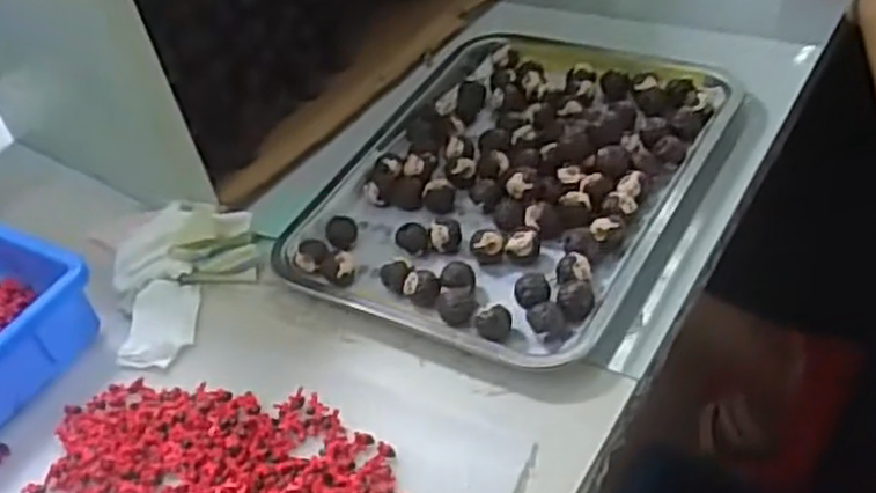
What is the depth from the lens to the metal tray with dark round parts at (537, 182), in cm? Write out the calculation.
Opposite edges: (274, 271), (742, 93)
Real span across the line of sight ≈ 38.9 cm
Apparent span = √((742 − 274)² + (271 − 93)²) = 501 px
Focal length ≈ 880 px
Distance from the camera = focal length × real span / apparent span = 880 × 38.9 / 501 = 68.3 cm
